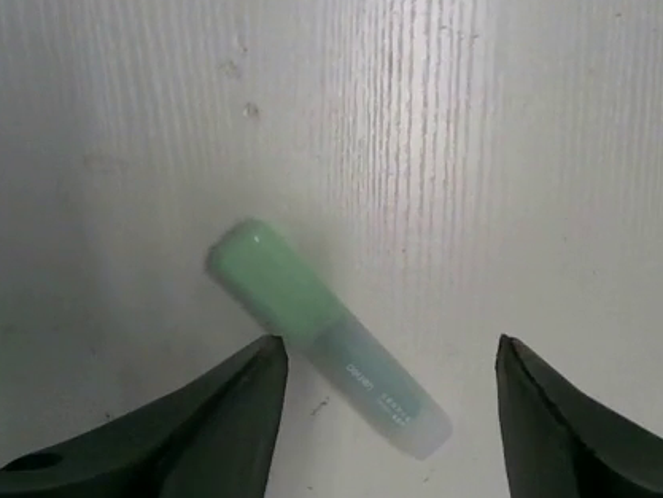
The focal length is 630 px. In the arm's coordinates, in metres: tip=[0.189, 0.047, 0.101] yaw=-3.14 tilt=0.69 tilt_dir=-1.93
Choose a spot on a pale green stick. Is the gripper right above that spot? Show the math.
Pale green stick: pixel (328, 338)
Spot straight below the gripper: (330, 263)
Offset right in the picture ≈ -0.003 m
Offset up in the picture ≈ -0.025 m
Picture right, in the arm's axes = (cos(yaw), sin(yaw)) = (cos(-3.14), sin(-3.14)) = (-1.000, -0.002)
Picture up, in the arm's axes = (-sin(yaw), cos(yaw)) = (0.002, -1.000)
Move = offset right * picture right + offset up * picture up = -0.003 * (-1.000, -0.002) + (-0.025) * (0.002, -1.000) = (0.003, 0.025) m
Target = tip + move = (0.189, 0.047) + (0.003, 0.025) = (0.192, 0.072) m
Length of the move = sqrt(0.003^2 + 0.025^2) = 0.025 m
Lined up (within 0.02 m)? 0.025 >= 0.02, so no
